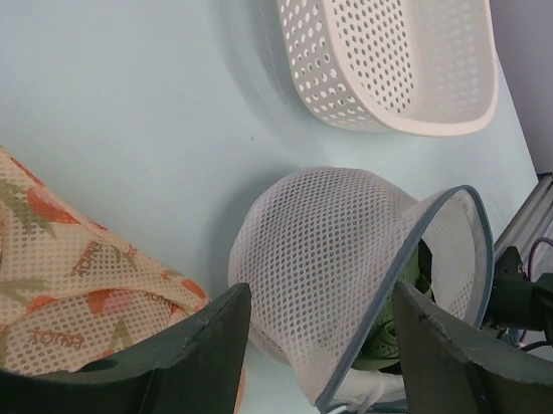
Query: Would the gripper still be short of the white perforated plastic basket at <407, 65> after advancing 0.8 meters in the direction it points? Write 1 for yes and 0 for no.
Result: 0
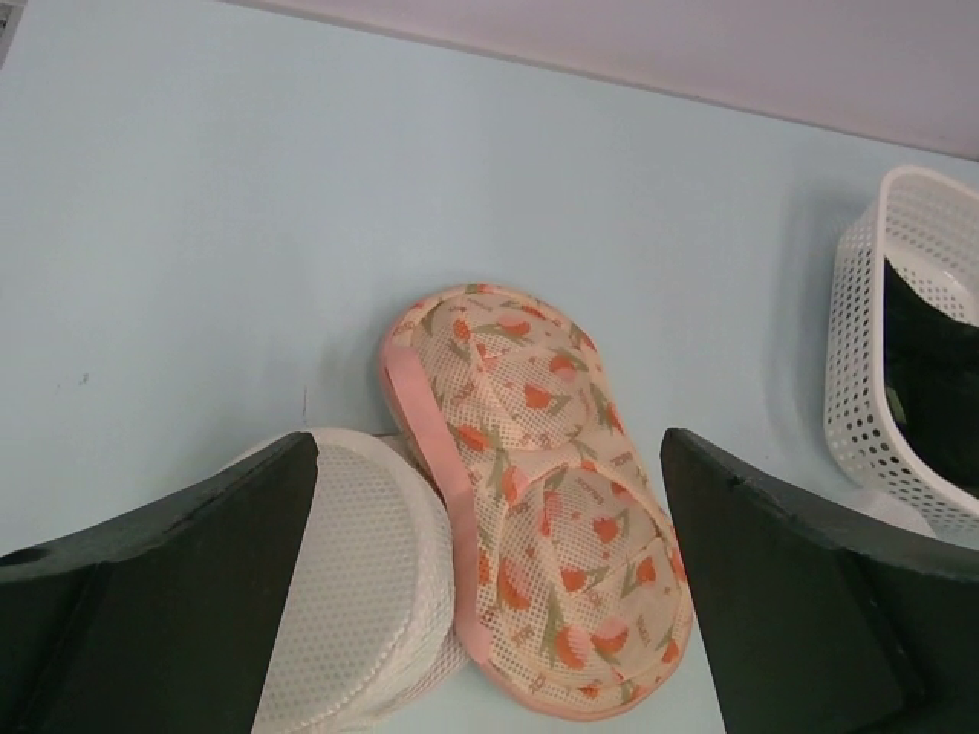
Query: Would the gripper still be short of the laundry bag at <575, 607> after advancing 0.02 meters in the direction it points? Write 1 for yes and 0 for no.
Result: 1
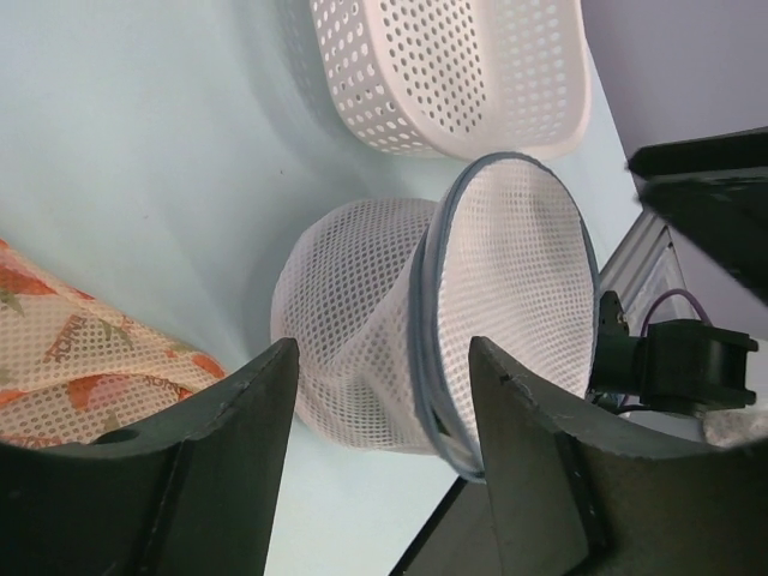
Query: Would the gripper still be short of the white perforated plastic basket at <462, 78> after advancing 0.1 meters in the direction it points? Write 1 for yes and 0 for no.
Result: 1
